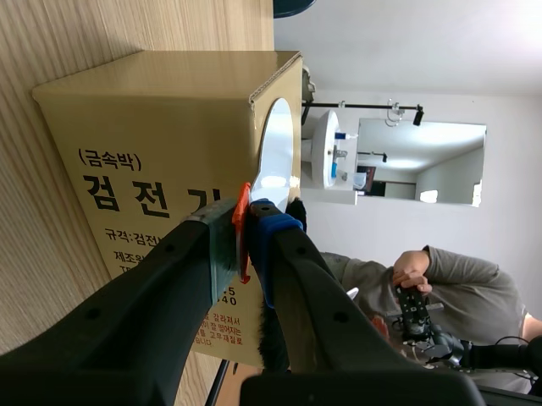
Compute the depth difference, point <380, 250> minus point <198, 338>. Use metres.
About 2.33 m.

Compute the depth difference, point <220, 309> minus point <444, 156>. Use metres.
About -2.30 m.

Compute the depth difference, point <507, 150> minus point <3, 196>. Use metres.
About 2.18 m.

